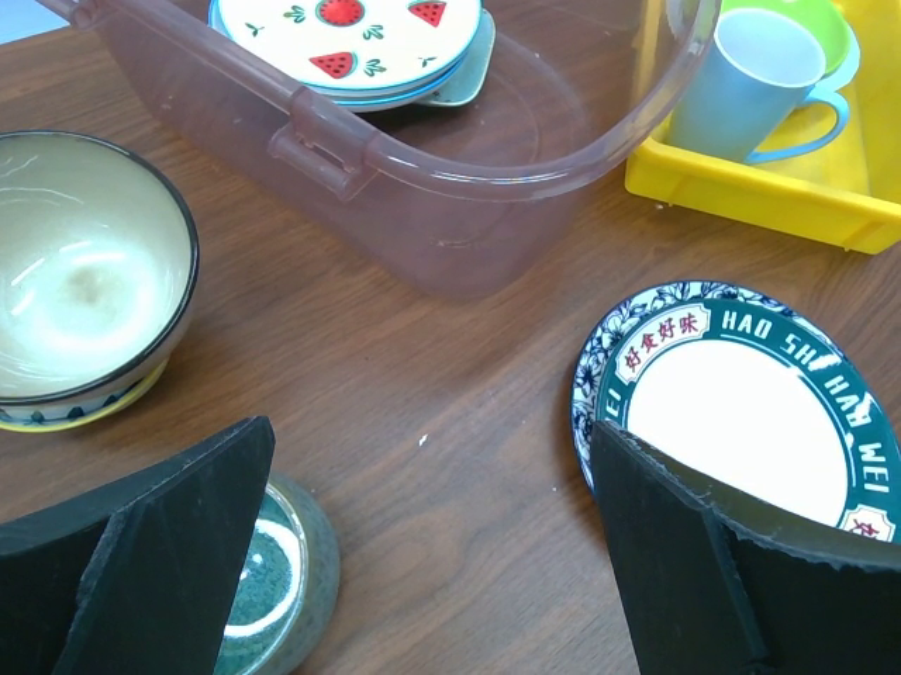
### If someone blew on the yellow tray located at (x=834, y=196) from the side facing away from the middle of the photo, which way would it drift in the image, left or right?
left

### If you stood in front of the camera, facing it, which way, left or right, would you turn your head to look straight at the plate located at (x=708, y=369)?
left

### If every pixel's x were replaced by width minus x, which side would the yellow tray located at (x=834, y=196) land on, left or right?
left

